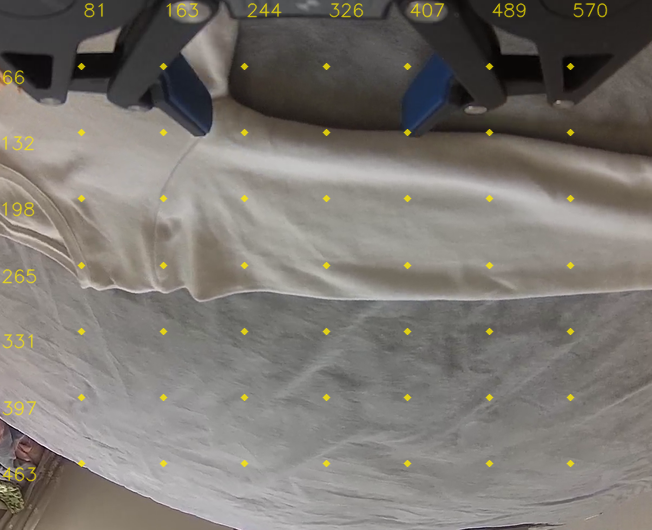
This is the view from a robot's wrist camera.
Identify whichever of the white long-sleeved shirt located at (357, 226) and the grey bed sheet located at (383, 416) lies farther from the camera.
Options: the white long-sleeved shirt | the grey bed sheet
the grey bed sheet
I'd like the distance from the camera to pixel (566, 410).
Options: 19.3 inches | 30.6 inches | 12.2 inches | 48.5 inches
12.2 inches
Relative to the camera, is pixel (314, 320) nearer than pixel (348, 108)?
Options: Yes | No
No
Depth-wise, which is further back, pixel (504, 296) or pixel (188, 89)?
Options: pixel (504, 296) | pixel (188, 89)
pixel (504, 296)
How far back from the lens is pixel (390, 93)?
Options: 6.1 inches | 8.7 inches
6.1 inches
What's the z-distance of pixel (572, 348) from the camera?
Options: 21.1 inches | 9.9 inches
9.9 inches
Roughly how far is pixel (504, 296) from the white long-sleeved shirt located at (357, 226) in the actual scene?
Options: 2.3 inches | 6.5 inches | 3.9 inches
3.9 inches
